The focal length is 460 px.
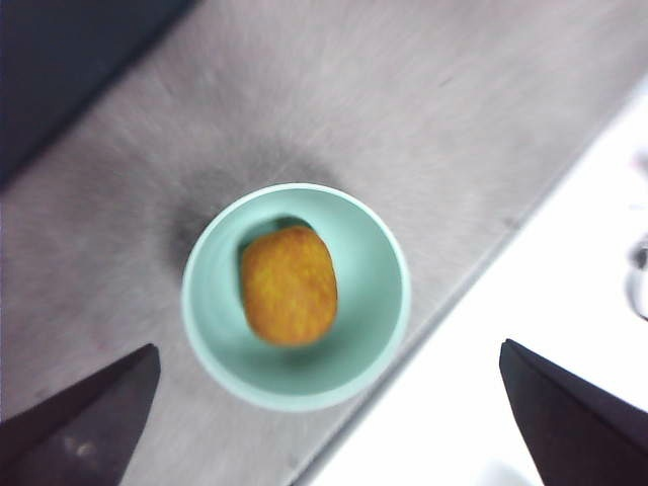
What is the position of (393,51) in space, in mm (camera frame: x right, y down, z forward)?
(42, -132, 317)

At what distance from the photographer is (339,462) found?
31.0cm

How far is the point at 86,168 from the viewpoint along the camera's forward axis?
284 millimetres

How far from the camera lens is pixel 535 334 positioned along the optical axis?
33.2cm

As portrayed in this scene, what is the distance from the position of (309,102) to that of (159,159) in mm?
104

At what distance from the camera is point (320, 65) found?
309 mm

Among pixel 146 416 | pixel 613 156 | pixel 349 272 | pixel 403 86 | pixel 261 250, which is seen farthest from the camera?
pixel 613 156

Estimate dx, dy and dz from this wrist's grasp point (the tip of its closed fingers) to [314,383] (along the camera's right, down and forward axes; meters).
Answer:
(-0.011, 0.049, 0.136)

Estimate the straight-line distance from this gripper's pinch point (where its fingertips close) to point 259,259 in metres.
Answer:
0.145

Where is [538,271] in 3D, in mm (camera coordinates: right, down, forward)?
(149, 20, 333)

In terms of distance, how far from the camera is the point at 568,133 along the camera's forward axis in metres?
0.339

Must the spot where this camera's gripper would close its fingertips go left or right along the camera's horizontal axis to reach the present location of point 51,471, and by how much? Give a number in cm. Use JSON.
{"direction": "left", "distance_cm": 5.1}

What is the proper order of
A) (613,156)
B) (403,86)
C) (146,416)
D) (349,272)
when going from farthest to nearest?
(613,156), (403,86), (349,272), (146,416)

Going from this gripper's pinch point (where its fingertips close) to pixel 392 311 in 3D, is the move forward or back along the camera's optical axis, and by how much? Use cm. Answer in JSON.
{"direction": "forward", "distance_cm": 13.8}

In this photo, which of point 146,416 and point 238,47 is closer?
point 146,416

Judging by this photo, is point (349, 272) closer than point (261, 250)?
No

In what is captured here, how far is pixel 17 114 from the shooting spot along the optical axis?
10.81 inches

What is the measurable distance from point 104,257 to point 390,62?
0.226m

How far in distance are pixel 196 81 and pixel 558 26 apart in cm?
26.1

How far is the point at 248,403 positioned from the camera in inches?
11.72

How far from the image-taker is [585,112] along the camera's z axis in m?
0.342

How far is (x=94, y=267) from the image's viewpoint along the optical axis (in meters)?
0.284

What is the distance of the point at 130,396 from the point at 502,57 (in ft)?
1.075

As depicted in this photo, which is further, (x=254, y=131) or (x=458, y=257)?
(x=458, y=257)

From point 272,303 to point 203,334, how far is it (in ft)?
0.133

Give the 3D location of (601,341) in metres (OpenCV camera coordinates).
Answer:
(0.199, 0.072, 0.340)

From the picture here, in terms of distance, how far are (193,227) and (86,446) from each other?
0.213 metres
